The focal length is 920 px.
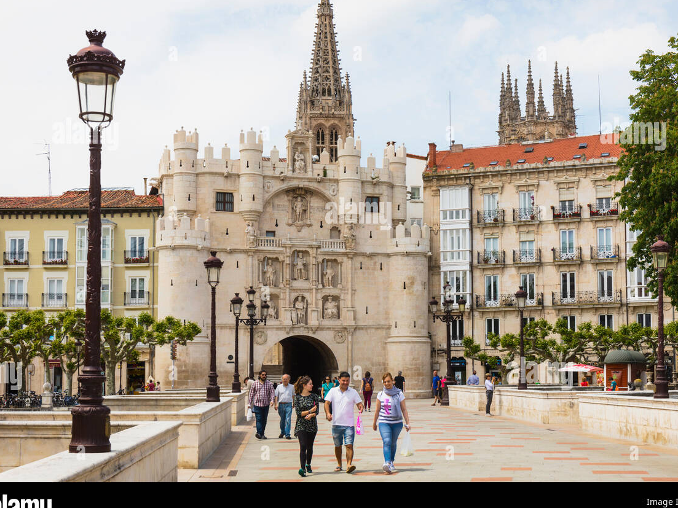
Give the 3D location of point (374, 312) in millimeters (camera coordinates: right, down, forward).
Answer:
(2547, 4211, 65456)

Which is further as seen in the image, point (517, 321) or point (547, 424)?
point (517, 321)

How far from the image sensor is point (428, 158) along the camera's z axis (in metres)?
73.6

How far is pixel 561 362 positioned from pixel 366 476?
41.8 m

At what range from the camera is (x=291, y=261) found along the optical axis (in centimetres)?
6385

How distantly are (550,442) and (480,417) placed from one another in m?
12.1

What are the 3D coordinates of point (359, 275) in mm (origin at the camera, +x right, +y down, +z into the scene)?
(1493, 1533, 65382)

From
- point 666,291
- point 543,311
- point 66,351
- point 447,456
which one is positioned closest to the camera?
point 447,456

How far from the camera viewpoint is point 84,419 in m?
9.00

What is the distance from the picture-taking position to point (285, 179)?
65.0m

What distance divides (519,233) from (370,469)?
50189 mm

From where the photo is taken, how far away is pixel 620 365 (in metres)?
38.8

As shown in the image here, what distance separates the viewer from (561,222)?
204ft

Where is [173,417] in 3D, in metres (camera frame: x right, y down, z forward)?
(-2.74, 2.71, 15.32)

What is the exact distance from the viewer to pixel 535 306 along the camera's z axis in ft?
203

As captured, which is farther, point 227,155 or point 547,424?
point 227,155

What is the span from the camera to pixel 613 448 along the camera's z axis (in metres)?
18.6

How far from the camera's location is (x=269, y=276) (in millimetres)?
62951

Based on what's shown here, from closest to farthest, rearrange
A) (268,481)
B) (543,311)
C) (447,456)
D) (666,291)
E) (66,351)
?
(268,481) → (447,456) → (666,291) → (66,351) → (543,311)

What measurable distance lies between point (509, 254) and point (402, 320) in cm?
882

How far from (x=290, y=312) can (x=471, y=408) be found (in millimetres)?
27459

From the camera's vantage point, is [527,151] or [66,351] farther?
[527,151]
